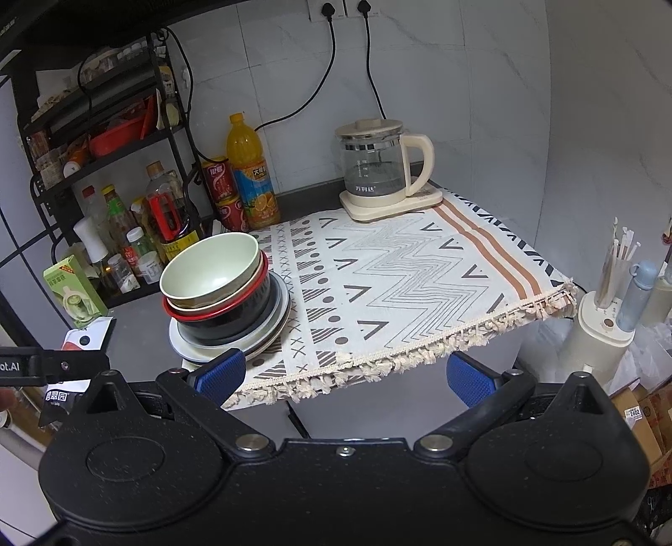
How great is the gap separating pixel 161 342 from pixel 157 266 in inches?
8.08

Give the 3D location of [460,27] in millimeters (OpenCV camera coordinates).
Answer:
(324, -700, 623)

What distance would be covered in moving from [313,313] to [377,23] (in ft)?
2.31

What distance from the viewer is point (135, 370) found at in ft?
1.44

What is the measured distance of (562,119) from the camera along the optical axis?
80.1 cm

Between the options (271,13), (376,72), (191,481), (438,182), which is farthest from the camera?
(438,182)

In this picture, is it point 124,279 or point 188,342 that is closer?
point 188,342

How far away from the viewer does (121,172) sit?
0.61 m

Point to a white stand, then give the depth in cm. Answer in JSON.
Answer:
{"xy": [605, 324], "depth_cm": 62.7}

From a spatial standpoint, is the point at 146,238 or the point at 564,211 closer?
the point at 146,238

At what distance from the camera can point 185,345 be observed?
1.338 feet

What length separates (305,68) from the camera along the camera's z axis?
623mm

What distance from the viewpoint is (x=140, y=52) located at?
0.40 metres

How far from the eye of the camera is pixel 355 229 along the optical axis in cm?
66.5

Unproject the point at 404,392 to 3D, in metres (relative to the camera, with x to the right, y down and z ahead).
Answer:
(0.104, 0.204, 0.520)

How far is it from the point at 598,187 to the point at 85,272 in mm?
1525

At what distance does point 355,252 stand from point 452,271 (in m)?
0.19

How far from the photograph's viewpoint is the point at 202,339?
39.3cm
